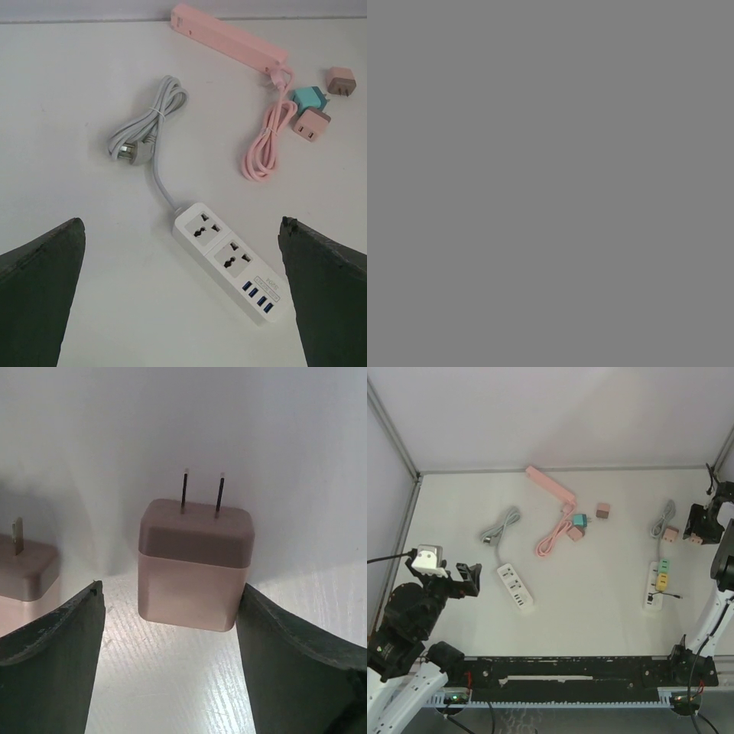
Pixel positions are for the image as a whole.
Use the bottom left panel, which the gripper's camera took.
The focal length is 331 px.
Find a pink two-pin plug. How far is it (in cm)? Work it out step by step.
Location: (194, 562)
Edge pixels: (182, 626), (201, 504)
Size in pixels = √((201 − 182)² + (626 − 504)²) = 123 px
Physical size ≈ 5.0 cm
Distance from the camera = focal length × physical size ÷ size in pixels = 331 × 5.0 ÷ 123 = 13.5 cm
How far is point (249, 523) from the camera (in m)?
0.127
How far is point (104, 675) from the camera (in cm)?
18.8
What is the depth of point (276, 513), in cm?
13.4
